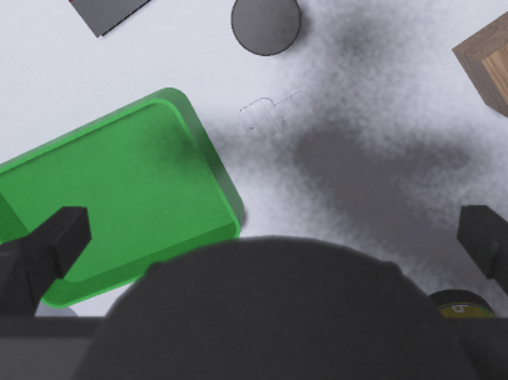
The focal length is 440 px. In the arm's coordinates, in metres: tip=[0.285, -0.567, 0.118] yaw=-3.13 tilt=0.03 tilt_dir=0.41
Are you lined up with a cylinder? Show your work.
Cylinder: at (265, 19)
Spot straight below the gripper: (279, 84)
Error right in the picture: about -0.005 m
Error up in the picture: about 0.046 m
Picture right, in the arm's axes = (cos(yaw), sin(yaw)) = (cos(-3.13), sin(-3.13)) = (-1.000, -0.012)
Picture up, in the arm's axes = (-sin(yaw), cos(yaw)) = (0.012, -1.000)
Move = error right * picture right + error up * picture up = -0.005 * (-1.000, -0.012) + 0.046 * (0.012, -1.000) = (0.006, -0.046) m
Goal = tip + move = (0.285, -0.567) + (0.006, -0.046) = (0.291, -0.613) m
Distance to move = sqrt(0.006^2 + (-0.046)^2) = 0.046 m
Lined up (within 0.02 m)? 0.046 >= 0.02, so no
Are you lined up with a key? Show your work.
Key: at (267, 116)
Spot straight below the gripper: (279, 84)
Error right in the picture: about -0.008 m
Error up in the picture: about -0.021 m
Picture right, in the arm's axes = (cos(yaw), sin(yaw)) = (cos(-3.13), sin(-3.13)) = (-1.000, -0.012)
Picture up, in the arm's axes = (-sin(yaw), cos(yaw)) = (0.012, -1.000)
Move = error right * picture right + error up * picture up = -0.008 * (-1.000, -0.012) + (-0.021) * (0.012, -1.000) = (0.008, 0.021) m
Goal = tip + move = (0.285, -0.567) + (0.008, 0.021) = (0.293, -0.546) m
Distance to move = sqrt(0.008^2 + 0.021^2) = 0.022 m
Lined up (within 0.02 m)? 0.022 >= 0.02, so no
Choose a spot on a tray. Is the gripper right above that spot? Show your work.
Tray: at (120, 191)
Spot straight below the gripper: (279, 84)
Error right in the picture: about -0.115 m
Error up in the picture: about -0.079 m
Picture right, in the arm's axes = (cos(yaw), sin(yaw)) = (cos(-3.13), sin(-3.13)) = (-1.000, -0.012)
Picture up, in the arm's axes = (-sin(yaw), cos(yaw)) = (0.012, -1.000)
Move = error right * picture right + error up * picture up = -0.115 * (-1.000, -0.012) + (-0.079) * (0.012, -1.000) = (0.114, 0.080) m
Goal = tip + move = (0.285, -0.567) + (0.114, 0.080) = (0.399, -0.487) m
Distance to move = sqrt(0.114^2 + 0.080^2) = 0.139 m
Lined up (within 0.02 m)? 0.139 >= 0.02, so no
